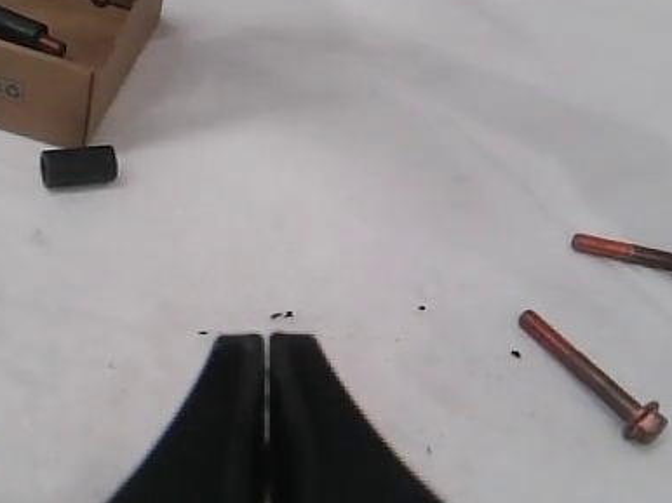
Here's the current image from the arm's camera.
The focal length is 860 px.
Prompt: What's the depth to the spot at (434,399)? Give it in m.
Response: ~0.359 meters

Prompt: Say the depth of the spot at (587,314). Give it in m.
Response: ~0.419 meters

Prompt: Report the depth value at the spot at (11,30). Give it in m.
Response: ~0.431 meters

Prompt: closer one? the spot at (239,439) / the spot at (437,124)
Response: the spot at (239,439)

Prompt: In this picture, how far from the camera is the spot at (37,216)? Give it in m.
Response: ~0.367 meters

